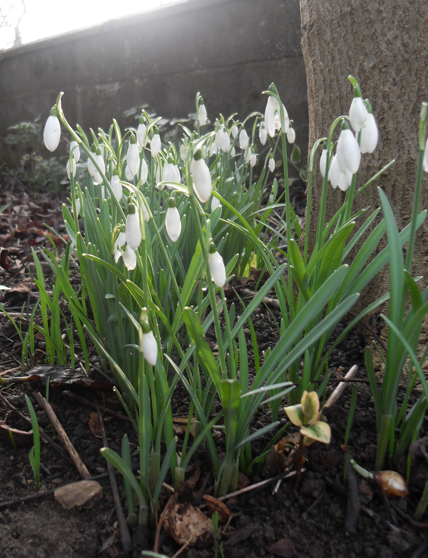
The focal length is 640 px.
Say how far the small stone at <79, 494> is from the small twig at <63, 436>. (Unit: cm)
4.7
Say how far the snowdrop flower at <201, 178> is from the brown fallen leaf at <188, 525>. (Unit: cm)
18.2
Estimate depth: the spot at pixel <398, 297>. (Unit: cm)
34.4
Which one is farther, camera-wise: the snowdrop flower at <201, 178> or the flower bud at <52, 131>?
flower bud
